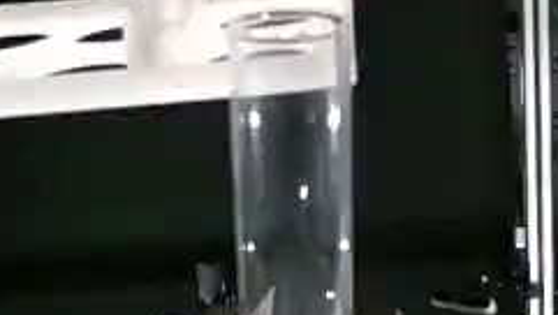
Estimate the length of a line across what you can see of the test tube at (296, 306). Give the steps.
True span ≈ 1.8 cm
Endpoints: (240, 309), (353, 305)
Apparent span = √((353 - 240)² + (309 - 305)²) = 113 px
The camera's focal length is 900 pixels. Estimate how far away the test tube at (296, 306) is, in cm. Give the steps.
Depth = focal length × true span / apparent span = 900 × 1.8 / 113 = 14.3 cm
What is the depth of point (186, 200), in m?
1.51
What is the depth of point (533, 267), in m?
1.50
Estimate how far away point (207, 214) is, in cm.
151.7
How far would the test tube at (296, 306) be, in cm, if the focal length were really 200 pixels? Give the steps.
Depth = focal length × true span / apparent span = 200 × 1.8 / 113 = 3.2 cm
